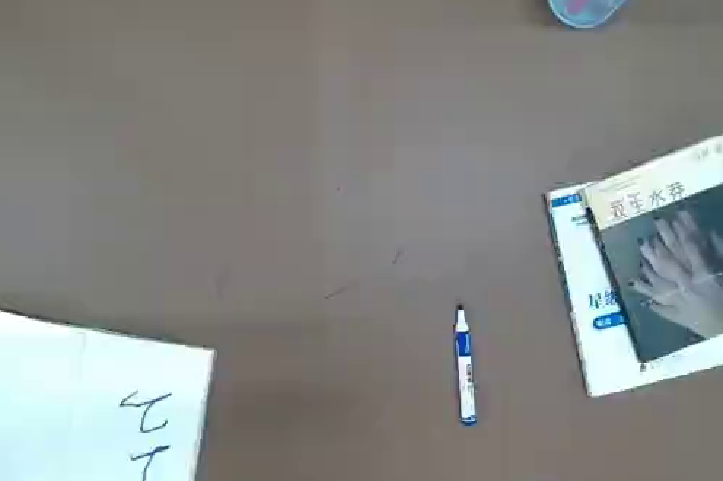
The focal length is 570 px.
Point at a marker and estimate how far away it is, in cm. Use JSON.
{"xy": [465, 366], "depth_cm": 63.5}
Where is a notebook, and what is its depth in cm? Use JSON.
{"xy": [69, 410], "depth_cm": 62.0}
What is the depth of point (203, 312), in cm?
62.6
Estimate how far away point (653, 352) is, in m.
0.632
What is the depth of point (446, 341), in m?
0.641
